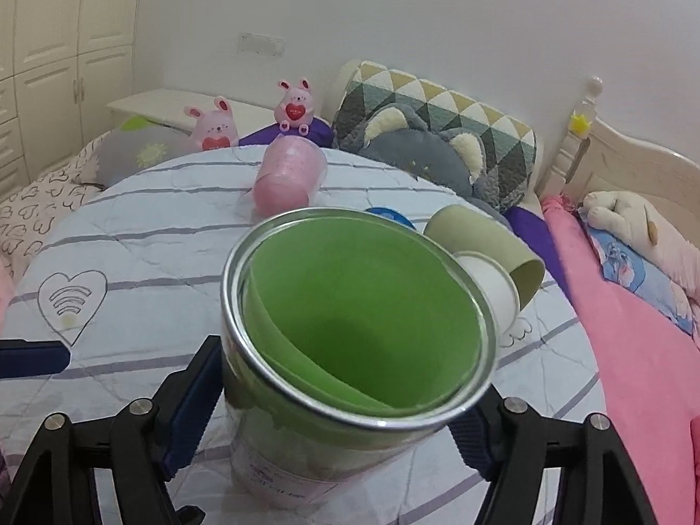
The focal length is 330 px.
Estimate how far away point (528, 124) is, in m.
0.928
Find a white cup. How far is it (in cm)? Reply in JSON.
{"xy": [494, 281], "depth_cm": 19.3}
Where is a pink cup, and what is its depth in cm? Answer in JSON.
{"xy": [292, 172], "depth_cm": 28.1}
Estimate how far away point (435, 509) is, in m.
0.132
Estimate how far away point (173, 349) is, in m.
0.180
